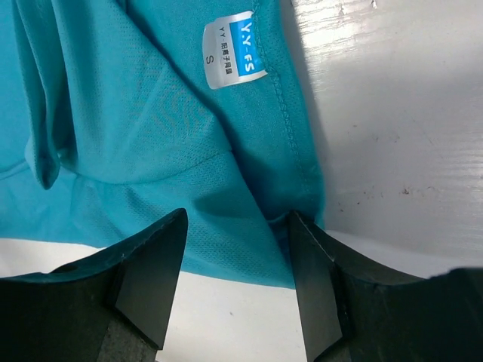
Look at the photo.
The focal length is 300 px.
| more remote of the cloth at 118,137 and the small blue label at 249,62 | the cloth |
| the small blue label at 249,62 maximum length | 0.020 m |
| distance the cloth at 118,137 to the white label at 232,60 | 0.082 m |
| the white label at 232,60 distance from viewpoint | 0.122 m |
